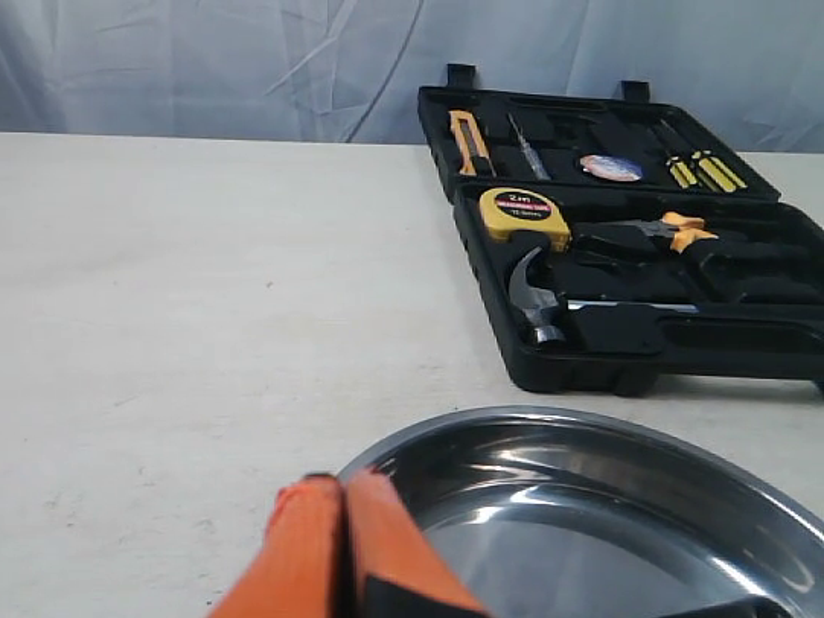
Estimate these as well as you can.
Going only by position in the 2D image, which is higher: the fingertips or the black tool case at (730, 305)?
the black tool case at (730, 305)
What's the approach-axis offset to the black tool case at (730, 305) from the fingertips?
340 millimetres
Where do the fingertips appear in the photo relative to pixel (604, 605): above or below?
above
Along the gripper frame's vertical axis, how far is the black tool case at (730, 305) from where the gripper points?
down 75 millimetres
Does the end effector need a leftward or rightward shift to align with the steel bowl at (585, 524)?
right
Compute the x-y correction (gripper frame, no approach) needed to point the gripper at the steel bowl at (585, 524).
right 110 millimetres, down 125 millimetres
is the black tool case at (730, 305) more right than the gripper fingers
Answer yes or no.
yes
